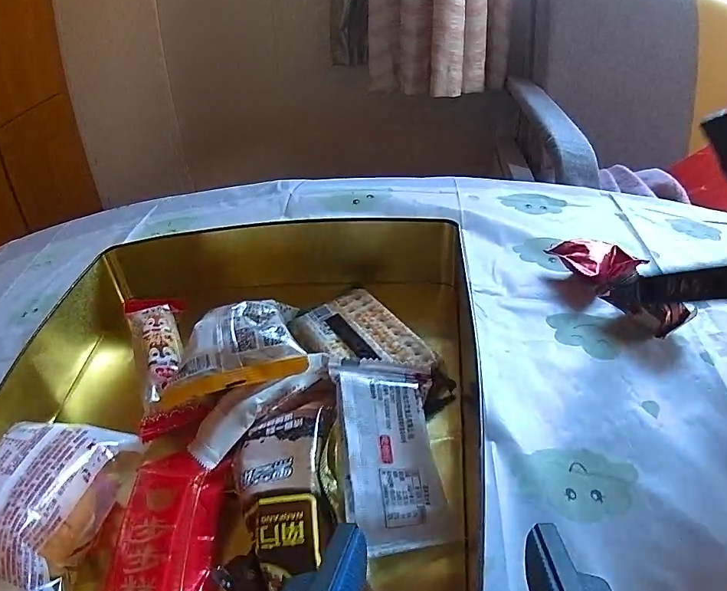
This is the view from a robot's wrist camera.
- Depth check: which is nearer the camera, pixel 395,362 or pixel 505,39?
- Pixel 395,362
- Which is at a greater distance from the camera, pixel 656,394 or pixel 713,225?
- Pixel 713,225
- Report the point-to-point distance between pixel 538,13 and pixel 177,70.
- 1.056 meters
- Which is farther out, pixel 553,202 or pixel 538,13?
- Pixel 538,13
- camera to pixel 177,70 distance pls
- 1.322 meters
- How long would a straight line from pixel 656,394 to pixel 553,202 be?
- 0.253 meters
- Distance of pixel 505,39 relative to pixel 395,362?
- 1.095 meters
